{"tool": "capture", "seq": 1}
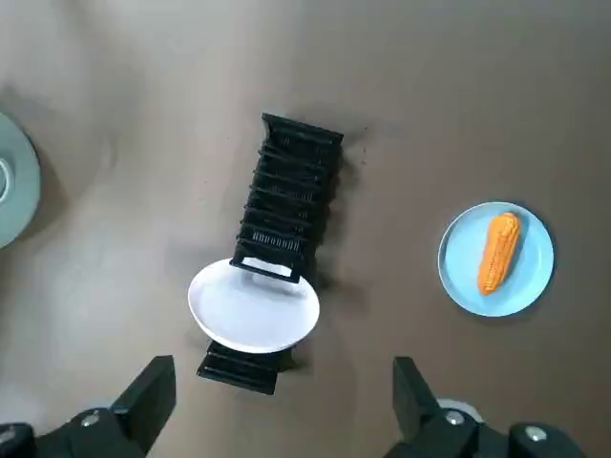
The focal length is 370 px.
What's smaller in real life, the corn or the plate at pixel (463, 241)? The corn.
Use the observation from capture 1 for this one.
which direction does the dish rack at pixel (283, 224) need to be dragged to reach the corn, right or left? Right.
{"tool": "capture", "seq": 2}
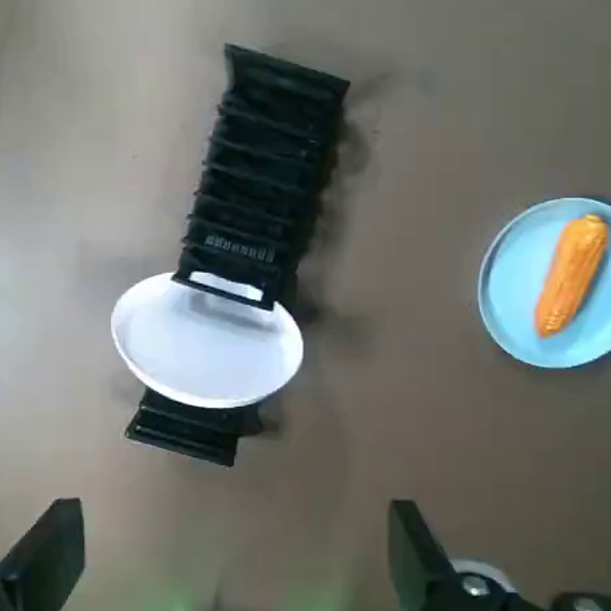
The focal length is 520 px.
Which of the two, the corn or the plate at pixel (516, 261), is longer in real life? The plate.
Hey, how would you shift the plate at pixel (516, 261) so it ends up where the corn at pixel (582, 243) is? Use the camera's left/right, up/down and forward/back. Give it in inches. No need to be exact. Right 2 inches, up 1 inch and back 2 inches.
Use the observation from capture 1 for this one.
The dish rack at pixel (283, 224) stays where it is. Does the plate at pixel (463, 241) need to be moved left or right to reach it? Left.
